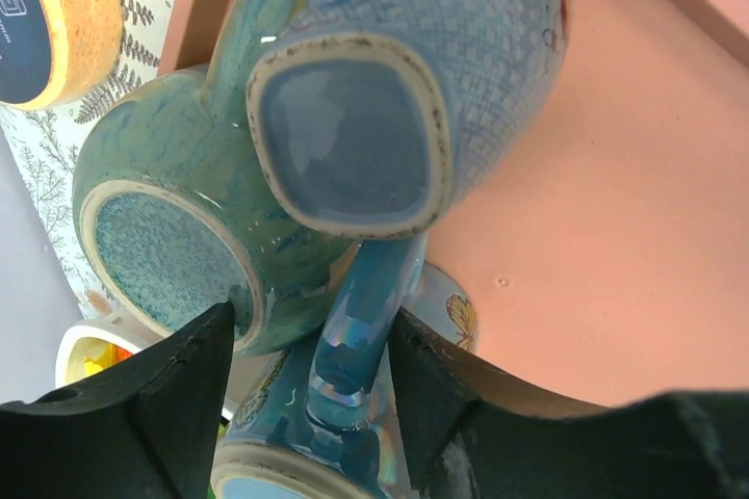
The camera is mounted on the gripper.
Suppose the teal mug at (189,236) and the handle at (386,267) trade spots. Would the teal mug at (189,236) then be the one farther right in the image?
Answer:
yes
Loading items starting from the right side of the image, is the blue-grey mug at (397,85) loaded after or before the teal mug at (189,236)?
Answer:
before
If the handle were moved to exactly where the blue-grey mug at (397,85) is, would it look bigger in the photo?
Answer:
yes
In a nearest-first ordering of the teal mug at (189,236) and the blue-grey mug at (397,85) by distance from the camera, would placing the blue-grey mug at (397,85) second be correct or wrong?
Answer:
wrong
